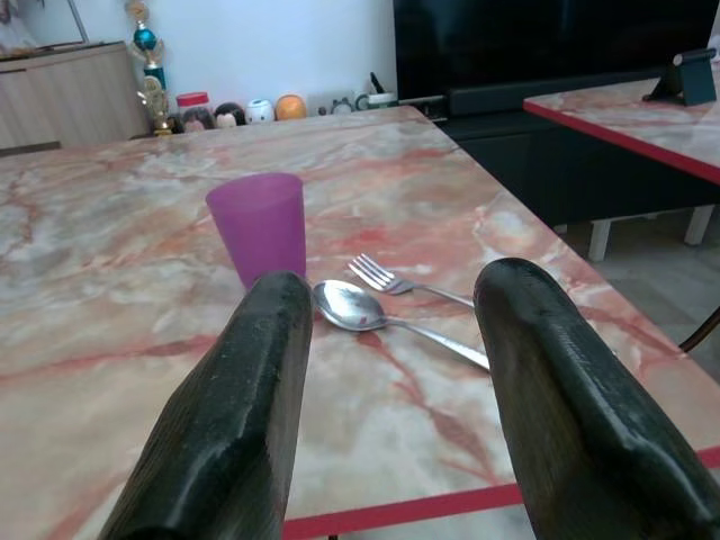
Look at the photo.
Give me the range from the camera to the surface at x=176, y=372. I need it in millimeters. 302mm.
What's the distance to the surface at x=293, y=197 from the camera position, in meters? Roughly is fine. 0.34m.
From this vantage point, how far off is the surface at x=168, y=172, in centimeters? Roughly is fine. 71cm.
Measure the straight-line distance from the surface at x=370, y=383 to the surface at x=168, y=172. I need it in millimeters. 579mm.
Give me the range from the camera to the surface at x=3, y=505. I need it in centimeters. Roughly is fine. 23cm.
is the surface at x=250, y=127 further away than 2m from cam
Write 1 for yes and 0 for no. 0
